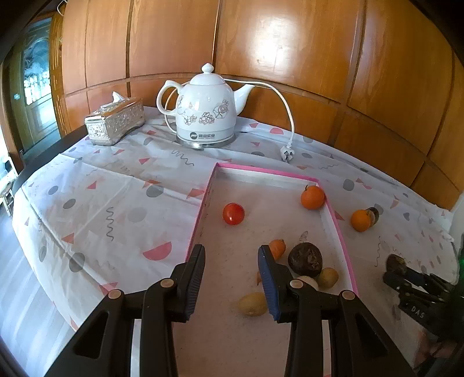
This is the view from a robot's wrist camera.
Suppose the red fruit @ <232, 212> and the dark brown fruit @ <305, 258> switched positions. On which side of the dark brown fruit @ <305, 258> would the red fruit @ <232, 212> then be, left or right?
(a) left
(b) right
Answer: b
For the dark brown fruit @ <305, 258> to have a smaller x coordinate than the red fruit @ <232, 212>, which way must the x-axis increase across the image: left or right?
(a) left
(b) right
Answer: a
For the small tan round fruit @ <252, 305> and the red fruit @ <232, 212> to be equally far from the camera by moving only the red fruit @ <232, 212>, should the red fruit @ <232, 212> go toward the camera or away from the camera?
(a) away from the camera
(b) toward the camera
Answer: b
